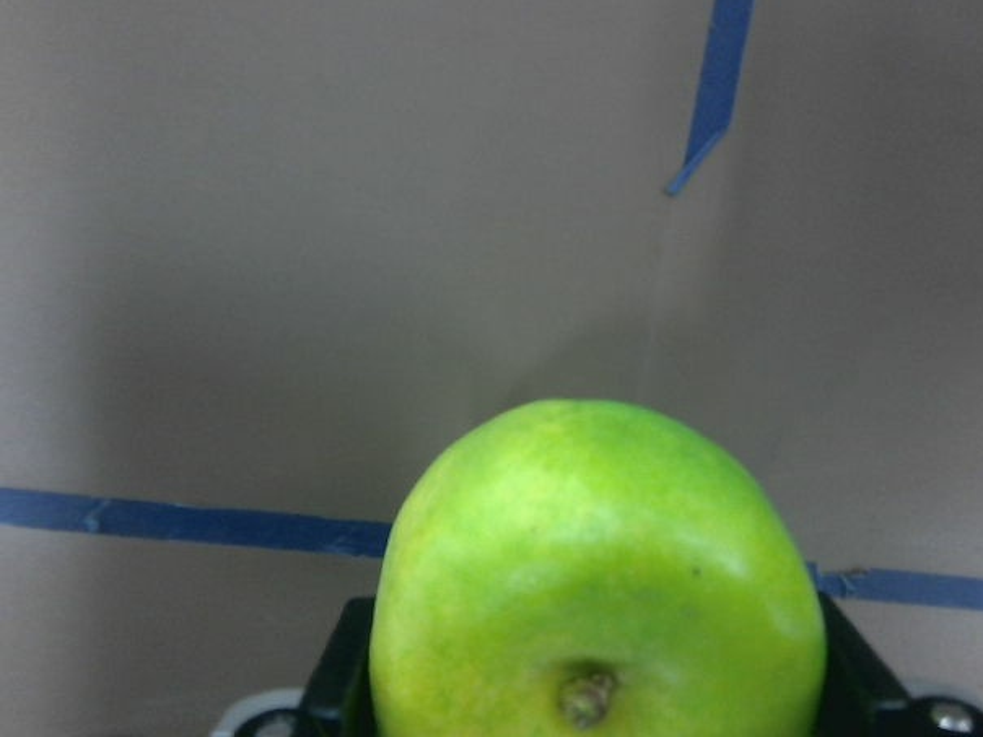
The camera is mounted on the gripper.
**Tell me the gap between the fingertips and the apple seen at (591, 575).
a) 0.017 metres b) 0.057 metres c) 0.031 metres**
c

